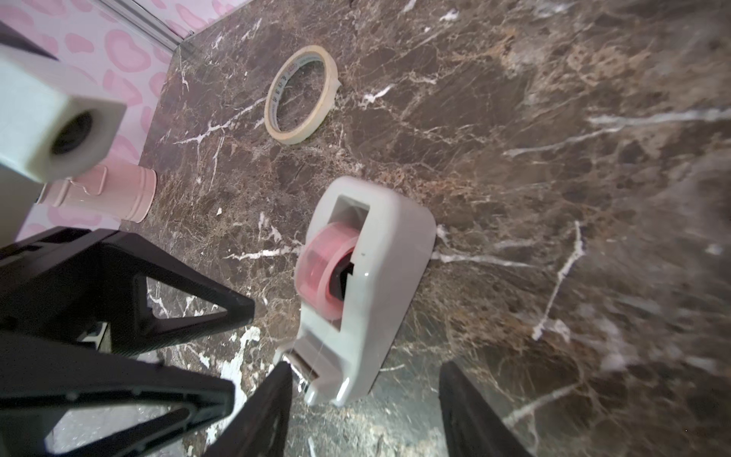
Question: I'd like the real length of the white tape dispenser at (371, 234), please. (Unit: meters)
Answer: around 0.107 meters

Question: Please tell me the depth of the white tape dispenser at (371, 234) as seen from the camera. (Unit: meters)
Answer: around 0.122 meters

